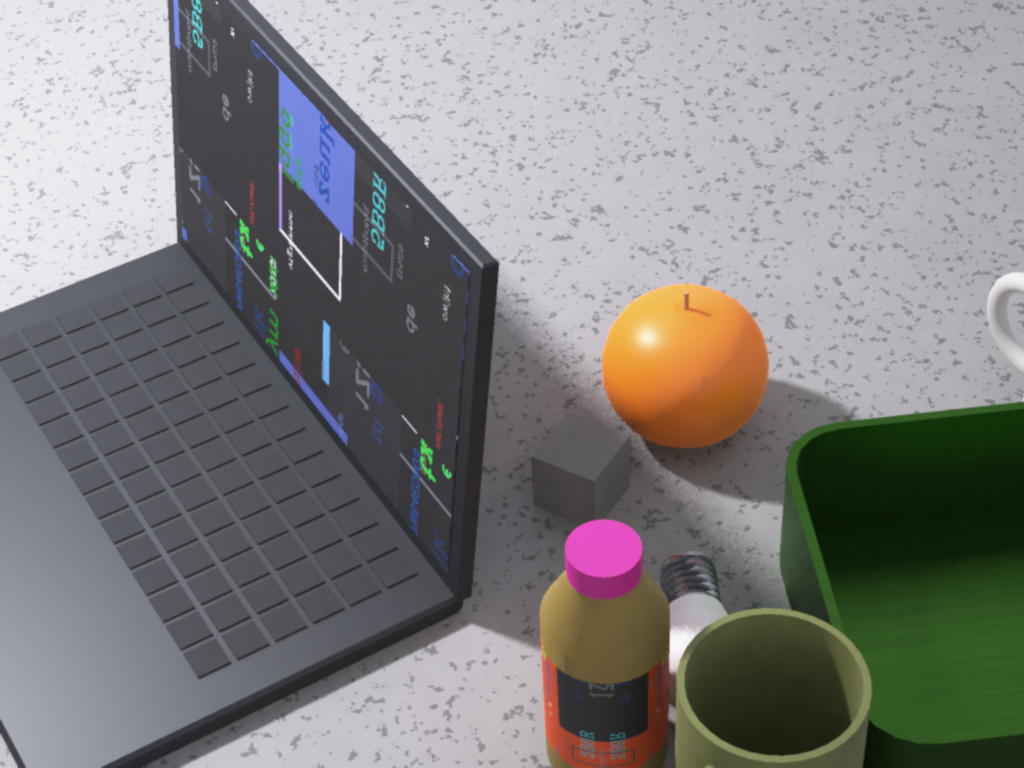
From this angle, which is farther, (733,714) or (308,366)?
(308,366)

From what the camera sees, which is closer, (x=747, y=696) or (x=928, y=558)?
(x=747, y=696)

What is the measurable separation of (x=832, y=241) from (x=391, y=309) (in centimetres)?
32.1

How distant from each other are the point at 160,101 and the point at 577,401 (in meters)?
0.369

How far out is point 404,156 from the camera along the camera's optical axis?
3.902ft

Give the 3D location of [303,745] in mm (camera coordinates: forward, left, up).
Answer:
(886, 91, -157)

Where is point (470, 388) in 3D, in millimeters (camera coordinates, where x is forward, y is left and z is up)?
(850, 17, -2)

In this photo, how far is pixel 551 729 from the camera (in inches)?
33.56

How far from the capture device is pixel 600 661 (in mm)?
800

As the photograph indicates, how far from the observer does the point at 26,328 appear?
3.522 ft

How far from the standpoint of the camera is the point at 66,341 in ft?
3.498

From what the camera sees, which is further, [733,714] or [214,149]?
[214,149]

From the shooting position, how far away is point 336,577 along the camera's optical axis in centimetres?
94.0

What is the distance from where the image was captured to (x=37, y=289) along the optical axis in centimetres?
111.6

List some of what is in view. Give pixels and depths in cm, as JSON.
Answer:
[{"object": "laptop", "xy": [239, 423], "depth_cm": 101.5}, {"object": "block", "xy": [580, 470], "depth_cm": 95.2}]

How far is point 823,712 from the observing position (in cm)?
82.5

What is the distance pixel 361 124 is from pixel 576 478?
0.196 metres

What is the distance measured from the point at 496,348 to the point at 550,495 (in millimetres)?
122
